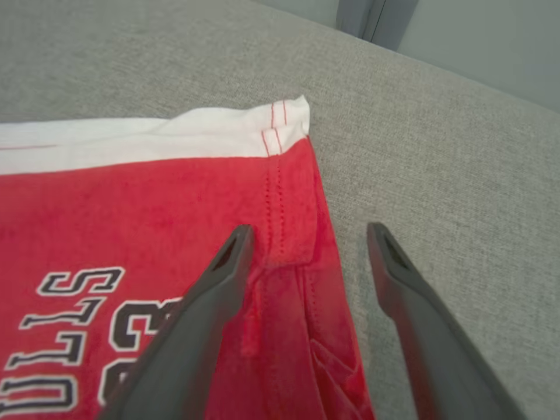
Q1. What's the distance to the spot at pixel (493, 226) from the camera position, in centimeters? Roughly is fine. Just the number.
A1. 12

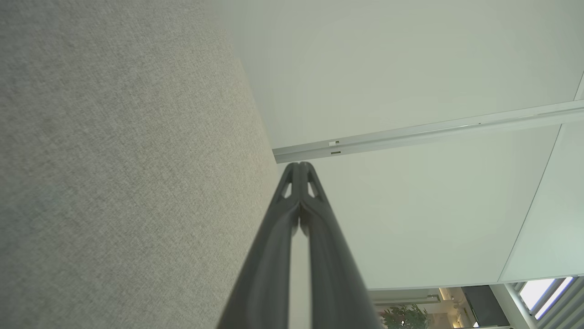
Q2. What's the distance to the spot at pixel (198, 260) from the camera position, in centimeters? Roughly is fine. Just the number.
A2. 21

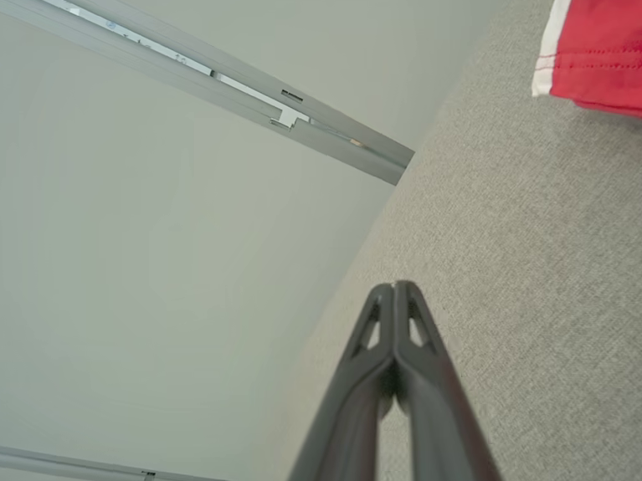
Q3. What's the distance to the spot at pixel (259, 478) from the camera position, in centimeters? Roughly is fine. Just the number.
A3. 52

